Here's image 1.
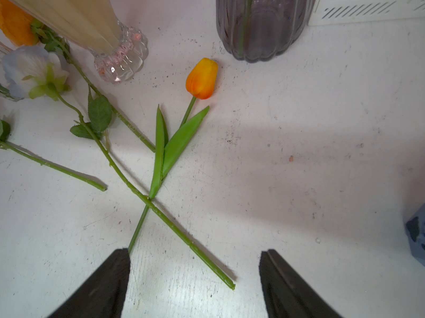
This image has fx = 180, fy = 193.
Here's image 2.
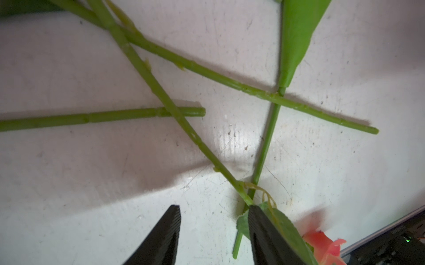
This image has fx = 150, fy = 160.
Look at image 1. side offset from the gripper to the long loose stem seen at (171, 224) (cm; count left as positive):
3.2
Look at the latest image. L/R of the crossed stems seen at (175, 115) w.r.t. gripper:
left
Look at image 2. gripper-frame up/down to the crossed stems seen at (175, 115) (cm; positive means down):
-5.6
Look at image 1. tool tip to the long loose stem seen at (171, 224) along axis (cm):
9.2
